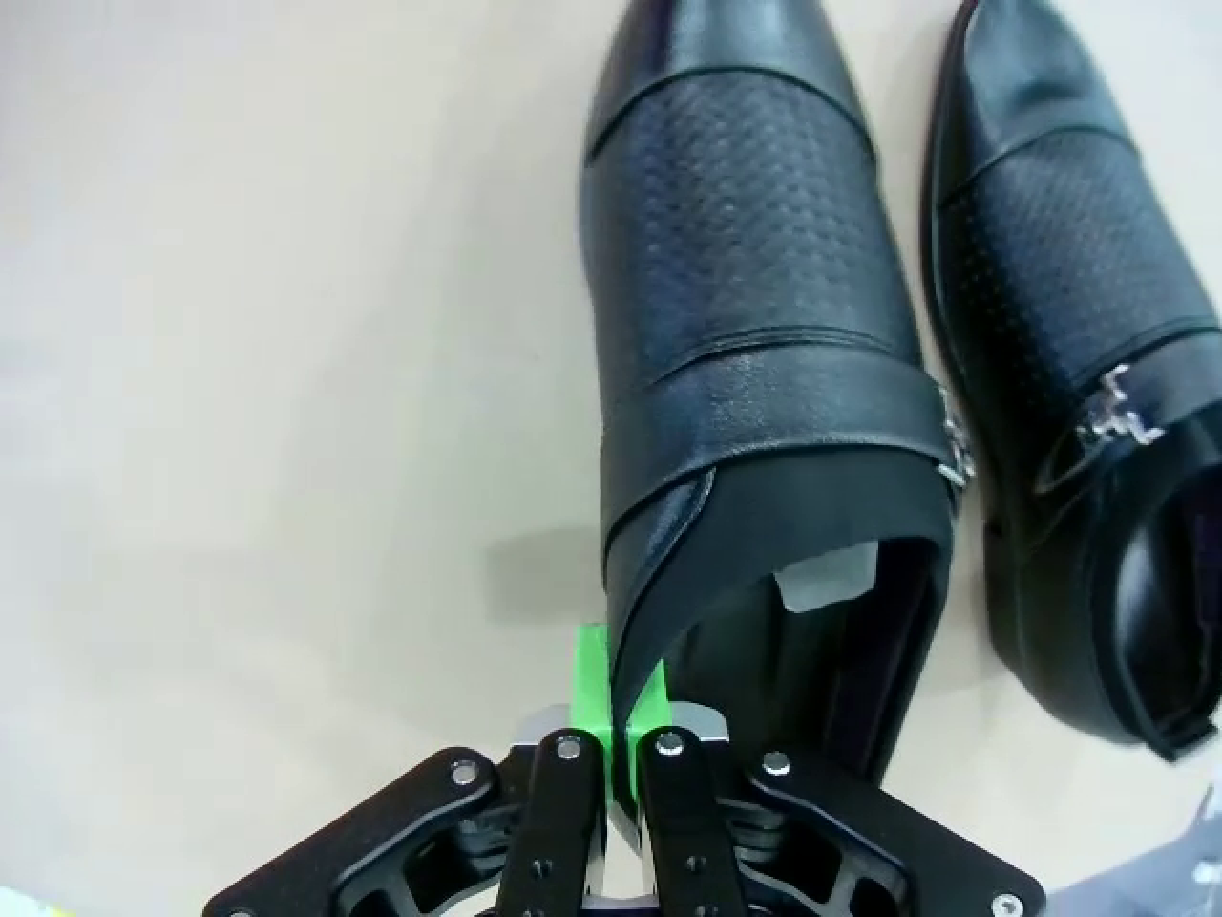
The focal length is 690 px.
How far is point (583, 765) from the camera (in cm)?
9.8
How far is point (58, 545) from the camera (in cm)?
22.4
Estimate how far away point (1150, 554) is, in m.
0.19
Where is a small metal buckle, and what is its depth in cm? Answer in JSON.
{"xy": [961, 472], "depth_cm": 12.0}
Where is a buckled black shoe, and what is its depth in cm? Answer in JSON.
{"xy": [783, 459], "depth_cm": 10.8}
